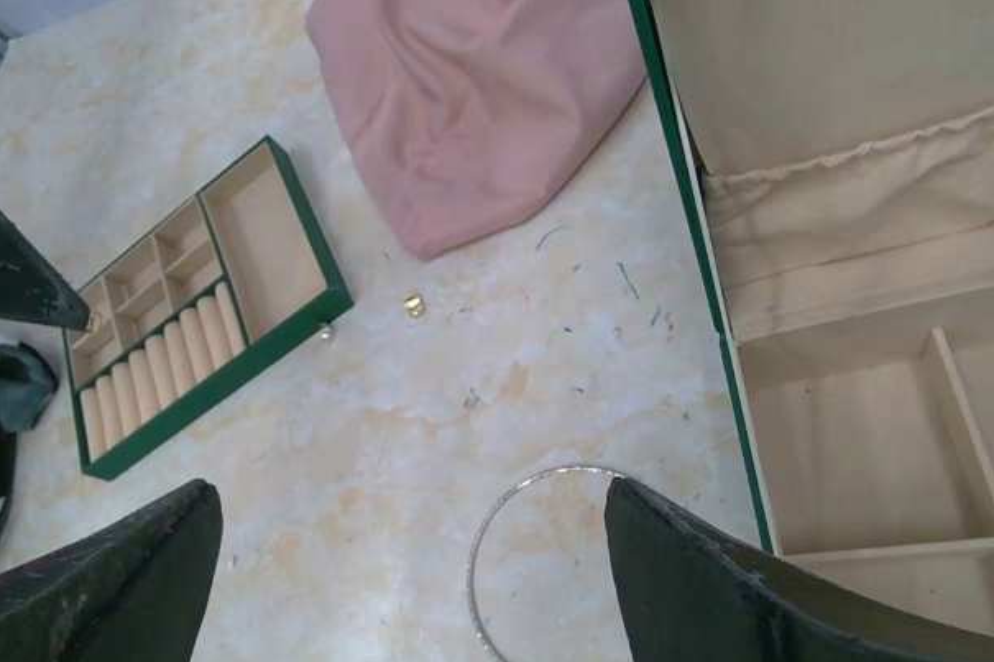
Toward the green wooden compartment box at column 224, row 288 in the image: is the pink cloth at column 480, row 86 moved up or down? down
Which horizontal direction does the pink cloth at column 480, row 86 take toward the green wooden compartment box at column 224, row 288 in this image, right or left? left
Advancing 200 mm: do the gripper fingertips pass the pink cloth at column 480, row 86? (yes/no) no
